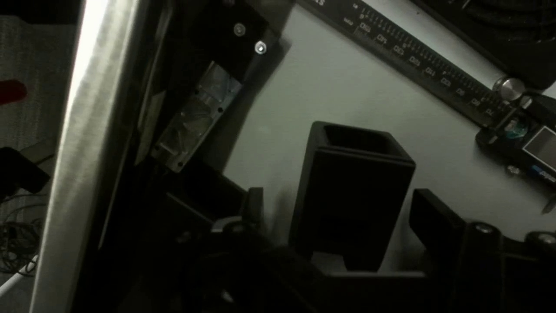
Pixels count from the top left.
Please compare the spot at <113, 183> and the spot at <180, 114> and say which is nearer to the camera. The spot at <113, 183>.
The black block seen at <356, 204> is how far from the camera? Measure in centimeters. Approximately 15.3cm.
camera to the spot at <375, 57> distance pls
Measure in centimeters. Approximately 16.8cm.
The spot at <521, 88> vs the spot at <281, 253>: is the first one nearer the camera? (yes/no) No.
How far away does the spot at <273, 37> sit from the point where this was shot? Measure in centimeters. Approximately 15.7cm.
